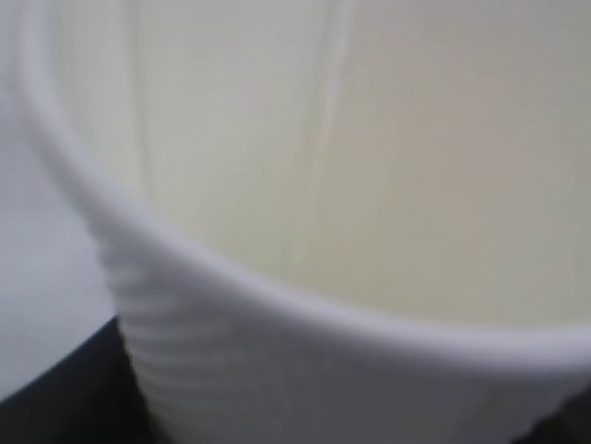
Operator: So how far away from us is the point at (x=7, y=207) in this picture? Report lengths in metres. Tell me briefly.
Robot: The depth is 0.283 meters.
Operator: So how far away from us is the point at (x=6, y=150) in this picture? Report lengths in metres. Tell me briefly.
Robot: The depth is 0.311 meters.
Operator: So how far away from us is the point at (x=2, y=269) in this picture? Report lengths in metres. Tell me briefly.
Robot: The depth is 0.259 meters.
Operator: So how far away from us is the point at (x=22, y=194) in this picture? Report lengths in metres. Tell me briefly.
Robot: The depth is 0.293 meters.
Operator: So how far away from us is the point at (x=34, y=249) in this picture? Report lengths in metres. Tell me briefly.
Robot: The depth is 0.271 meters.
